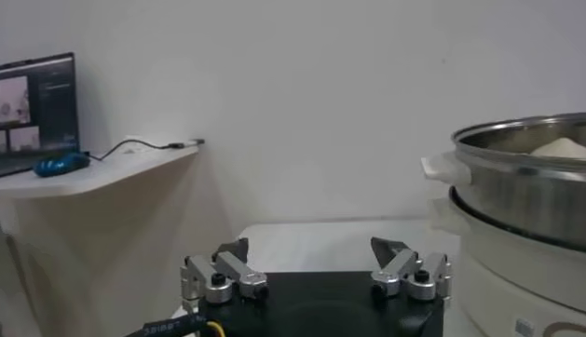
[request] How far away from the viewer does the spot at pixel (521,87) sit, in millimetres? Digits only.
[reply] 567
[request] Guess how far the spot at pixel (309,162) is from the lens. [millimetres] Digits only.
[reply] 687
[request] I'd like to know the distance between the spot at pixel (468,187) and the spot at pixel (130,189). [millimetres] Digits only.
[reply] 774
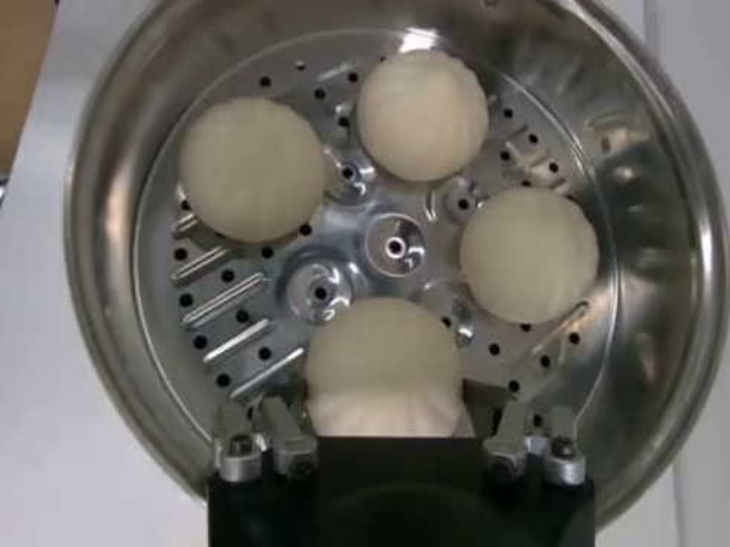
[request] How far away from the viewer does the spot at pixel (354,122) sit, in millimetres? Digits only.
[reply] 289
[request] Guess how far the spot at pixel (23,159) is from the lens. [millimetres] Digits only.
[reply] 410
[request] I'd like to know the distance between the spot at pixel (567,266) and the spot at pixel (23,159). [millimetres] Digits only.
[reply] 437
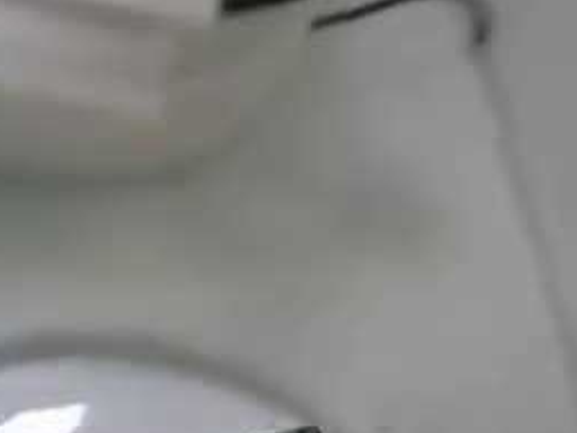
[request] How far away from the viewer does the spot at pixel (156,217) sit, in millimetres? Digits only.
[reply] 384
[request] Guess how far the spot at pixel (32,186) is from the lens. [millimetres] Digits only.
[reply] 379
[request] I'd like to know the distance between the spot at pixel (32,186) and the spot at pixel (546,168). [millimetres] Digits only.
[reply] 291
